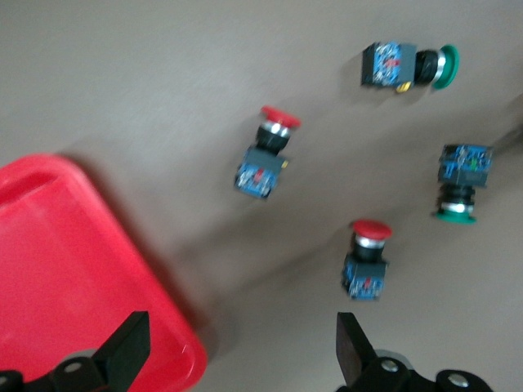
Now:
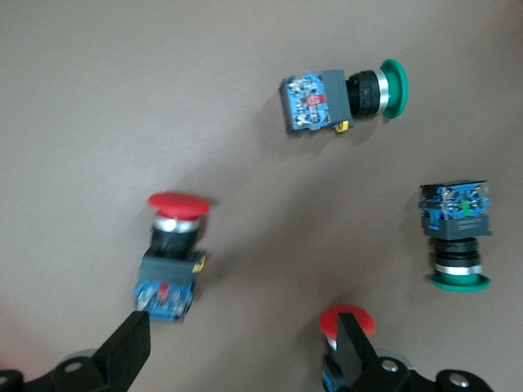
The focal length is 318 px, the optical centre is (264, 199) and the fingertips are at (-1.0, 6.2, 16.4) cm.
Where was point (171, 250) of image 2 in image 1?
[271, 147]
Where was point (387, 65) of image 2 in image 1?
[447, 49]
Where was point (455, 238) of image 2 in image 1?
[461, 184]
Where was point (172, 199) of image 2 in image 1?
[279, 111]
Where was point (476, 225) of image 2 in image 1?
[478, 178]
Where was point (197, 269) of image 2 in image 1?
[284, 165]
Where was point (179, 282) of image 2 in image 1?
[270, 171]
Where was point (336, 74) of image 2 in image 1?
[411, 47]
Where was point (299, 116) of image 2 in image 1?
[378, 72]
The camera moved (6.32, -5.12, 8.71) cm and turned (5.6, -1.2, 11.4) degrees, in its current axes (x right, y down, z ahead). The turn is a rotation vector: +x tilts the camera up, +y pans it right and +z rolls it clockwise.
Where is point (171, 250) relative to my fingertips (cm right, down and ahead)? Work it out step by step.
Match in image 1: (271, 147)
Lens distortion: small
Corrected for the turn = (271, 147) rotated by (-5.6, 1.2, -11.4) degrees = (270, 177)
Shift in x = 270 - 171 = 99 px
Pixels from centre = 270 - 264 = 6 px
Depth = (focal length * move right - pixels from centre * move ahead) / shift = (318 * 6.32 - 6 * 8.71) / 99 = (2009.76 - 52.26) / 99 = 1957.5 / 99 = 19.8 cm
Right of the camera = (x - centre x) * depth / focal length = (171 - 264) * 19.8 / 318 = -5.8 cm
Down from the camera = (y - centre y) * depth / focal length = (250 - 199) * 19.8 / 318 = 3.2 cm
From the fingertips = (right, down, depth) - fingertips = (-5.8, 3.2, 19.8) - (-1.0, 6.2, 16.4) = (-4.8, -3.0, 3.4) cm
Would the fingertips close on that exact spot? no
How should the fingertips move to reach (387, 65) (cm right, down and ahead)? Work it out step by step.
Match in image 1: (447, 49)
Lens distortion: small
Corrected for the turn = (447, 49) rotated by (-5.6, 1.2, -11.4) degrees = (418, 52)
Shift in x = 418 - 387 = 31 px
Pixels from centre = 418 - 264 = 154 px
Depth = (focal length * move right - pixels from centre * move ahead) / shift = (318 * 6.32 - 154 * 8.71) / 31 = (2009.76 - 1341.34) / 31 = 668.42 / 31 = 21.6 cm
Right of the camera: about 8.5 cm
Down from the camera: about -9.2 cm
From the fingertips = (right, down, depth) - fingertips = (8.5, -9.2, 21.6) - (-1.0, 6.2, 16.4) = (9.5, -15.4, 5.2) cm
Would the fingertips close on that exact spot? no
